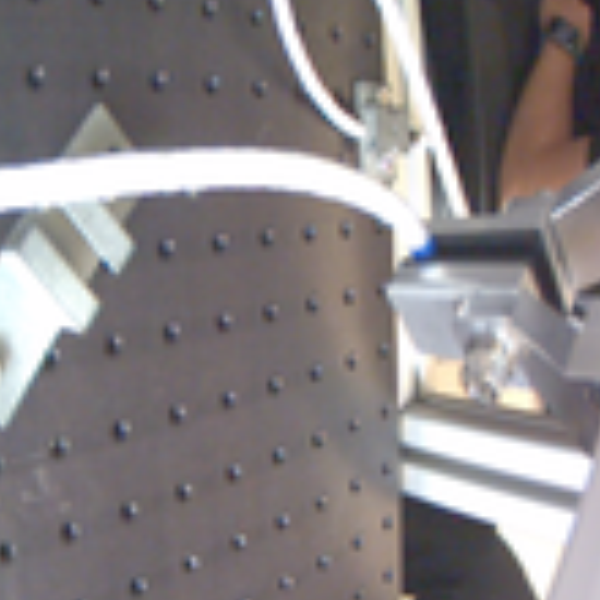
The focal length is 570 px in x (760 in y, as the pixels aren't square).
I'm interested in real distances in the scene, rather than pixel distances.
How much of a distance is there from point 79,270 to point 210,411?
72mm

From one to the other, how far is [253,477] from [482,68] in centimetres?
52.7

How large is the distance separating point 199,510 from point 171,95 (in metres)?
0.127

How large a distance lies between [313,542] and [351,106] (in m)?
0.165

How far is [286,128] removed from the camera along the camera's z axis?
25.5 centimetres

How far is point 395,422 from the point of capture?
31.3 centimetres

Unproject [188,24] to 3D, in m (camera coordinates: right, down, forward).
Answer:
(-0.045, -0.084, 0.220)

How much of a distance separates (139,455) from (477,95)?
547mm

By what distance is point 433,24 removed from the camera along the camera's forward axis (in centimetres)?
76.3

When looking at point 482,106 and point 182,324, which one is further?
point 482,106

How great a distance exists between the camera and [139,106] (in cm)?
20.8

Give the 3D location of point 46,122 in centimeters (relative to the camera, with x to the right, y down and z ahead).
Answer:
(-8.9, -4.6, 18.4)

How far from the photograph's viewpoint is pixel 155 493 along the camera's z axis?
0.712 feet

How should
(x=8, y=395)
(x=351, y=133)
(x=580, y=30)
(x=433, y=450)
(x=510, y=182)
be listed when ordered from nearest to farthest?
(x=8, y=395) → (x=351, y=133) → (x=433, y=450) → (x=510, y=182) → (x=580, y=30)

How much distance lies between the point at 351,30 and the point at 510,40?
533mm

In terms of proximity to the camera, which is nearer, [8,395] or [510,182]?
[8,395]

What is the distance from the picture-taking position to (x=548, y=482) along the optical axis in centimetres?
27.0

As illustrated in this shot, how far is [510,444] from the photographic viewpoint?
276mm

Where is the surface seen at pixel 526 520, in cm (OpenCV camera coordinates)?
(11.5, 8.5, 27.0)

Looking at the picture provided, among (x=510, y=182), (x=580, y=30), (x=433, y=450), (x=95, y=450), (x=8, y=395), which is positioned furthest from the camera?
(x=580, y=30)

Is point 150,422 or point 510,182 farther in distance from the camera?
point 510,182

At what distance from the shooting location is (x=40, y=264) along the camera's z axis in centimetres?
15.9

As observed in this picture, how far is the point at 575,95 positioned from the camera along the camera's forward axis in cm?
67.2
